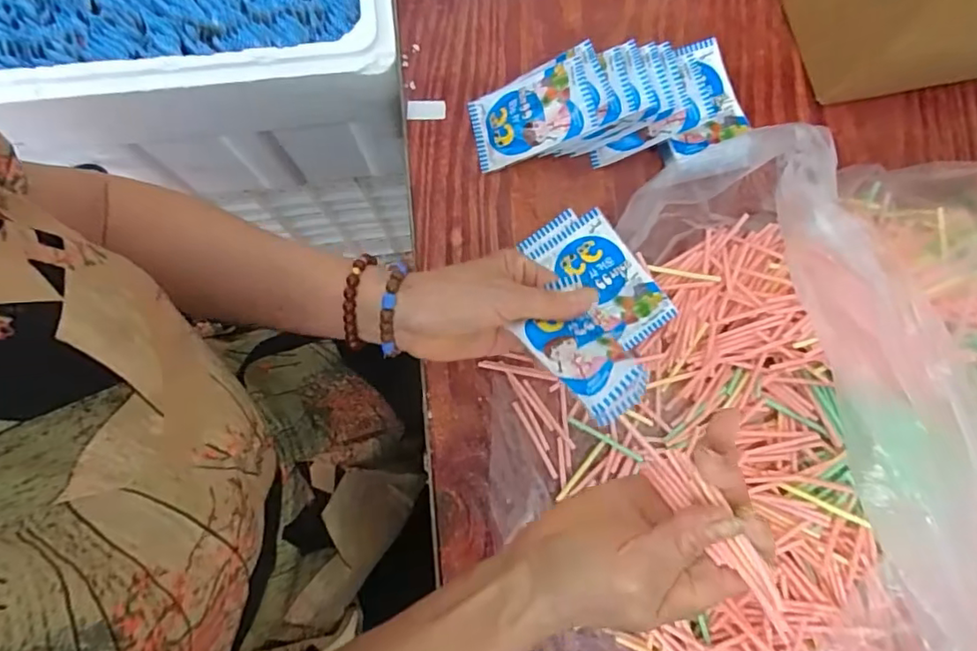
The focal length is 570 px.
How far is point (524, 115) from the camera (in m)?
0.461
